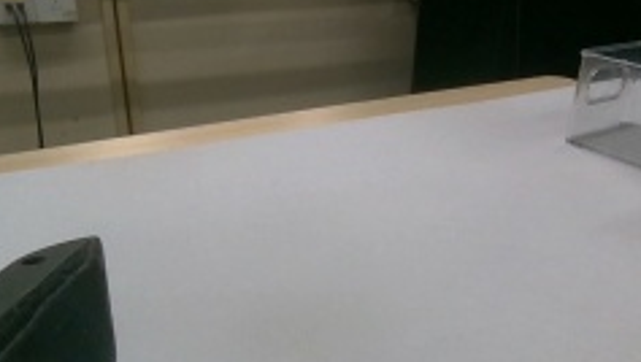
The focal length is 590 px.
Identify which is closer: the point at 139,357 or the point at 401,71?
the point at 139,357

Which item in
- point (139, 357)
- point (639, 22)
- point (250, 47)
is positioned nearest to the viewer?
point (139, 357)

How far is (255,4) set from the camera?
163.3 centimetres

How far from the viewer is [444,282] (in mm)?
289

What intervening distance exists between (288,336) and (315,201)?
13.4cm

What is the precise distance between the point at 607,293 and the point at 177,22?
4.689 ft

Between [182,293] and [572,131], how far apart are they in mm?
349

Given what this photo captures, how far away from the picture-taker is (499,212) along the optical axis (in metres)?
0.36

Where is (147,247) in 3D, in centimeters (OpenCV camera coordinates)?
(-9.2, 3.6, 31.2)

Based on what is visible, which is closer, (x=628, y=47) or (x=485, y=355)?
(x=485, y=355)

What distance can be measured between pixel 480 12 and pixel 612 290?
4.590 ft

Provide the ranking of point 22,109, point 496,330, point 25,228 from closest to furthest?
1. point 496,330
2. point 25,228
3. point 22,109

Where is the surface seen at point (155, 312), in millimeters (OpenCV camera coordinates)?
(-74, 59, 262)

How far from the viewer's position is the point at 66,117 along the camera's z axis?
1461mm

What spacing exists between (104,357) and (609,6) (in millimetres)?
1471

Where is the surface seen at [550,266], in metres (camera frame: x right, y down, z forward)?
(0.122, 0.045, 0.306)

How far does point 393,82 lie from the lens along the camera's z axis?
2.00 meters

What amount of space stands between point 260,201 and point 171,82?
1.30m

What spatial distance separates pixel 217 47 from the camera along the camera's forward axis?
1.62m

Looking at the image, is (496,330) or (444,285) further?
(444,285)

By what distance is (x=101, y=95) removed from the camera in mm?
1492

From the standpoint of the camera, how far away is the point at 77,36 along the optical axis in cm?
141.3

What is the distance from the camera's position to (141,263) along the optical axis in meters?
0.30
